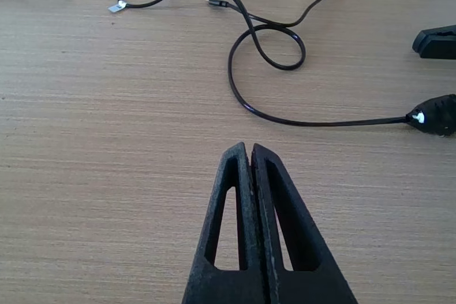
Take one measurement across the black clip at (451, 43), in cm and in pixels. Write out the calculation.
Real size ≈ 3.5 cm
Endpoints: (451, 25), (451, 59)
Apparent size = 59 − 25 = 34 px
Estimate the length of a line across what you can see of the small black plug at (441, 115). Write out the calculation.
Real size ≈ 3.6 cm
Endpoints: (434, 98), (449, 135)
Apparent size = √((449 − 434)² + (135 − 98)²) = 40 px
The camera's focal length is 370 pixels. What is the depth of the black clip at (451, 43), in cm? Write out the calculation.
Depth = focal length × real size ÷ apparent size = 370 × 3.5 ÷ 34 = 38.1 cm
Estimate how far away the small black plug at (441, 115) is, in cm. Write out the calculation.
Depth = focal length × real size ÷ apparent size = 370 × 3.6 ÷ 40 = 33.3 cm
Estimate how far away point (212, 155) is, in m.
0.321
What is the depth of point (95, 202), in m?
0.292
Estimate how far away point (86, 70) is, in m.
0.364
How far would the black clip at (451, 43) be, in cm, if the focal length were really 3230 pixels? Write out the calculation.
Depth = focal length × real size ÷ apparent size = 3230 × 3.5 ÷ 34 = 332.5 cm
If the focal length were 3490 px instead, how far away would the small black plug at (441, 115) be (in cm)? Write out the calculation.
Depth = focal length × real size ÷ apparent size = 3490 × 3.6 ÷ 40 = 314.1 cm
